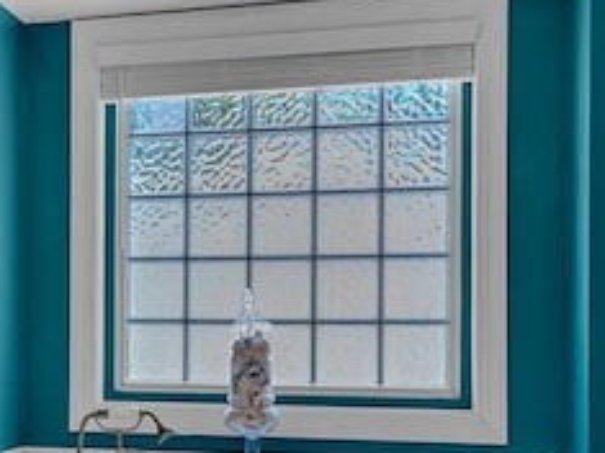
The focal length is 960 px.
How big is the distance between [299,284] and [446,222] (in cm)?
50

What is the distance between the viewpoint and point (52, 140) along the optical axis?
3219 mm

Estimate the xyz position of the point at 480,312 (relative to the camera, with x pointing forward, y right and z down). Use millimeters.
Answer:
(2935, 522, 264)

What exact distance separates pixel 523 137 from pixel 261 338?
3.20 ft

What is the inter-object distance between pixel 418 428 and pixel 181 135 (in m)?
1.24

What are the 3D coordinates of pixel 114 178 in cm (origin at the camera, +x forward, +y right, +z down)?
(323, -64, -16)

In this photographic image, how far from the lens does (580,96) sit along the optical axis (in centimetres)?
283

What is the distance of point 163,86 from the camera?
318cm

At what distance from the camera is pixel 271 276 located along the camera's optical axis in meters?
3.16

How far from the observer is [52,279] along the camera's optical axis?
10.3 ft

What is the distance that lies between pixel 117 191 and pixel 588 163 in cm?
147

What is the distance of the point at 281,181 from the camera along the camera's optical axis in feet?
10.5

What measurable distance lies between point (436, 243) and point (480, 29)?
64cm

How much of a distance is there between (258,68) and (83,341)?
105cm

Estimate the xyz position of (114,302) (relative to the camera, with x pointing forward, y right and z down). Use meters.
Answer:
(3.19, -0.64, 0.26)

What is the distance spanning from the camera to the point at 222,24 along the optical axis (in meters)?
3.16

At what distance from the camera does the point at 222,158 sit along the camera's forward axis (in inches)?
127

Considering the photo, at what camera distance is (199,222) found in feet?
10.5
